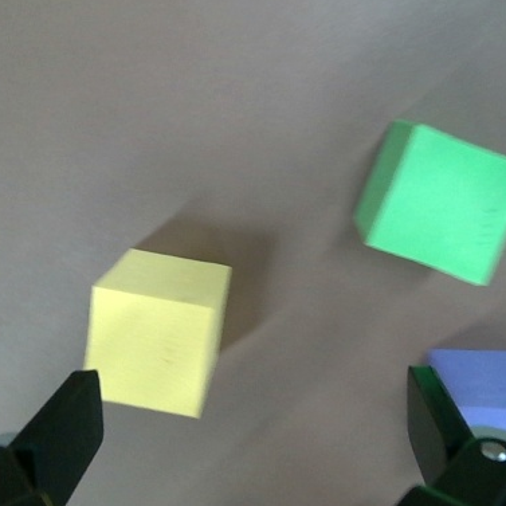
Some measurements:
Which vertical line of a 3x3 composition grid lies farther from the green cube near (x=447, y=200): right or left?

left

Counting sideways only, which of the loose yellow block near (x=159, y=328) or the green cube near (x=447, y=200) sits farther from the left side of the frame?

the green cube

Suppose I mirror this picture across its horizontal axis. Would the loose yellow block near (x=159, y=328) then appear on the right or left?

left

